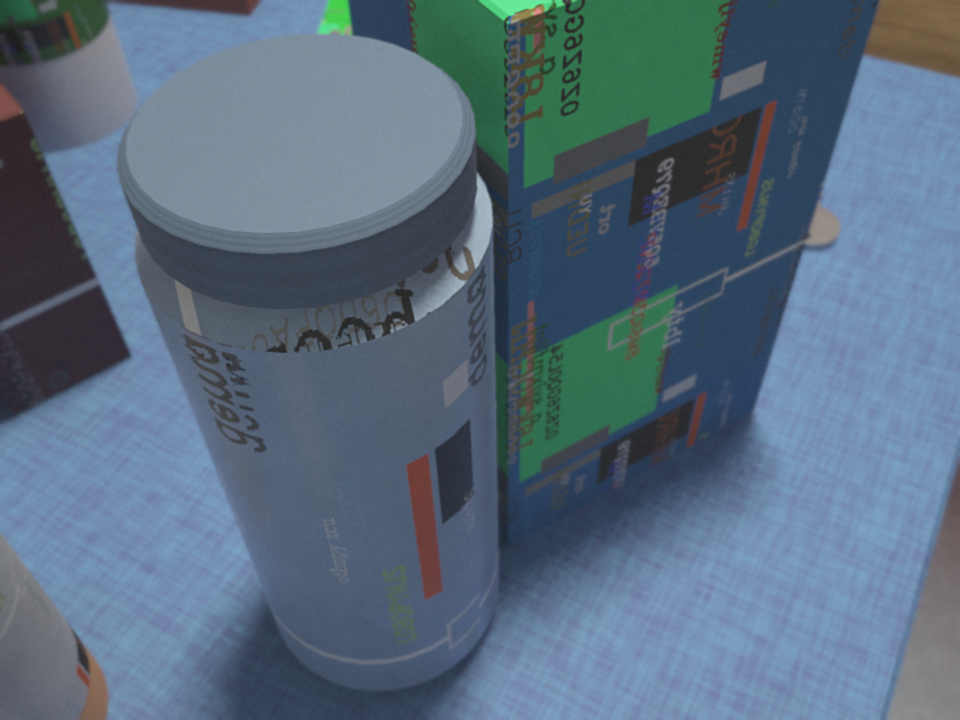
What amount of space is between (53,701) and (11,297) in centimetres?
12.2

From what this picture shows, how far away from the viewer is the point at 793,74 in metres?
0.201

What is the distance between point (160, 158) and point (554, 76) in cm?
6.6

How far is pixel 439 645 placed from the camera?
23.3cm

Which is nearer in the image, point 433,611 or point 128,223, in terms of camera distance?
point 433,611

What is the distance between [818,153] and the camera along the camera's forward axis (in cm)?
22.6

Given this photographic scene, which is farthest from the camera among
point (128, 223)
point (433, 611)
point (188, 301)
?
point (128, 223)

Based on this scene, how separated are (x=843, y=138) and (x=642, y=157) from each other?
239 millimetres

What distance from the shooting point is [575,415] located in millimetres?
245

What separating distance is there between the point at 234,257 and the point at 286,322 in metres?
0.014

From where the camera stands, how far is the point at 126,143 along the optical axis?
149 millimetres

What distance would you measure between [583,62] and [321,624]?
0.436 feet

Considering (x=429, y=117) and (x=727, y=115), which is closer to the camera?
(x=429, y=117)

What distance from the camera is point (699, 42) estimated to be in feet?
0.589

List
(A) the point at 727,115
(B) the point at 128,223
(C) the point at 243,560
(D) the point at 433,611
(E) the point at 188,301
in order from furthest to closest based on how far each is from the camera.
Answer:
1. (B) the point at 128,223
2. (C) the point at 243,560
3. (D) the point at 433,611
4. (A) the point at 727,115
5. (E) the point at 188,301

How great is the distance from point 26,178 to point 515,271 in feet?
0.495

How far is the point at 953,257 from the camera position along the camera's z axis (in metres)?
0.348

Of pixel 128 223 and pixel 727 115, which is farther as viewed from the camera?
pixel 128 223

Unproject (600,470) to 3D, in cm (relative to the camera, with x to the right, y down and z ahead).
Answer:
(3.4, 3.1, 27.3)

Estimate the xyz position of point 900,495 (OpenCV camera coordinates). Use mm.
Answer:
(123, 39, 283)

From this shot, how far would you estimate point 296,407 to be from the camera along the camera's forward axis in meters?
0.156

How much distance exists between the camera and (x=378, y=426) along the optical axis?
6.44 inches

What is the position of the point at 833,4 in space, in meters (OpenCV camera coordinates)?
(0.070, -0.071, 0.193)
